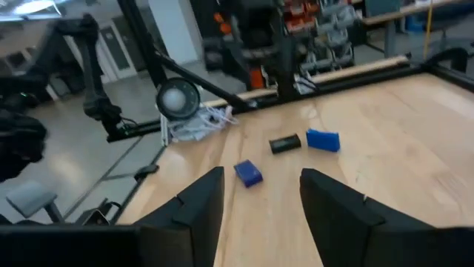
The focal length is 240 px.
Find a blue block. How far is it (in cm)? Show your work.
Location: (323, 140)
Opposite edges: (306, 138), (339, 143)
Span in pixels = sqrt((339 - 306)^2 + (143 - 138)^2) = 33 px
Physical span ≈ 6.5 cm
Distance = focal length * physical span / span in pixels = 240 * 6.5 / 33 = 47.3 cm
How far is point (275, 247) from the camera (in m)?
0.311
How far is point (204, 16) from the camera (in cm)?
425.0
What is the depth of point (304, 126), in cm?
56.6
